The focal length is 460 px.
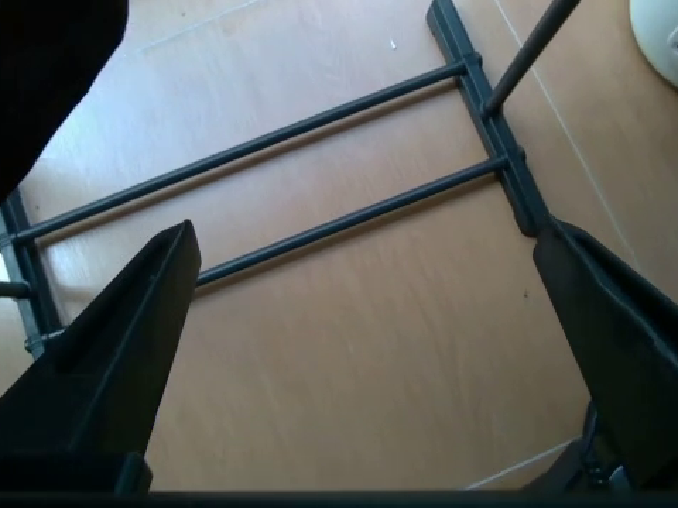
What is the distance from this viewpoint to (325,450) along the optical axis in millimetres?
629

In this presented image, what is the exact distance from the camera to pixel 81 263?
68.3 centimetres

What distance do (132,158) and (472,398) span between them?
61.1cm

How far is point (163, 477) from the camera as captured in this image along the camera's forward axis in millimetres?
634

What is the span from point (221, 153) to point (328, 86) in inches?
7.48

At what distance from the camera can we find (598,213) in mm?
655

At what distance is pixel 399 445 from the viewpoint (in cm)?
62.5

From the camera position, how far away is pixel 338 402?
63.7cm

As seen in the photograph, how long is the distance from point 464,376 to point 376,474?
0.593 ft

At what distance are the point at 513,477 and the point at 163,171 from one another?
663 mm

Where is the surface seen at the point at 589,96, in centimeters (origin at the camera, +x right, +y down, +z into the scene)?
(37.3, -23.4, 67.4)

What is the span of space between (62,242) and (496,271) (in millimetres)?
646

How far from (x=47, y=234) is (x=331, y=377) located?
1.577 feet

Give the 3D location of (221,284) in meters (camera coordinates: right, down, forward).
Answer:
(-0.172, 0.045, 0.668)

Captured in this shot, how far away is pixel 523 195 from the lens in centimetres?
63.7

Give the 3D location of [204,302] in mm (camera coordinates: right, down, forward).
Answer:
(-196, 71, 664)

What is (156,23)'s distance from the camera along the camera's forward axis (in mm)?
712

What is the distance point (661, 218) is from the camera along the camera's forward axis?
25.64 inches
